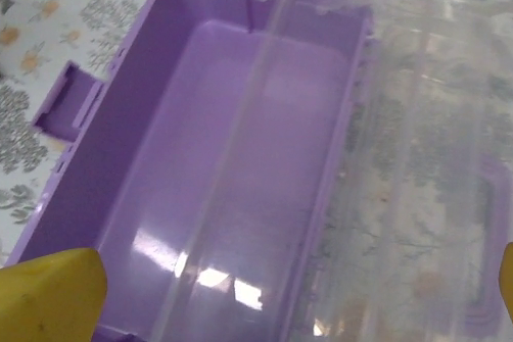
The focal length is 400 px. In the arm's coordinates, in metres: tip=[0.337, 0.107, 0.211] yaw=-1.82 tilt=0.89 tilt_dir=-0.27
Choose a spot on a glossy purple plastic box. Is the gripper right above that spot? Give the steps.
Glossy purple plastic box: at (148, 129)
Spot straight below the gripper: (296, 290)
Gap right in the picture ≈ -0.114 m
Gap up in the picture ≈ 0.118 m
Picture right, in the arm's axes = (cos(yaw), sin(yaw)) = (cos(-1.82), sin(-1.82)) = (-0.247, -0.969)
Picture up, in the arm's axes = (-sin(yaw), cos(yaw)) = (0.969, -0.247)
Move = gap right · picture right + gap up · picture up = -0.114 · (-0.247, -0.969) + 0.118 · (0.969, -0.247) = (0.142, 0.081) m
Goal = tip + move = (0.337, 0.107) + (0.142, 0.081) = (0.479, 0.188) m
Distance to move = √(0.142² + 0.081²) = 0.163 m
Lined up (within 0.02 m)? 0.163 ≥ 0.02, so no
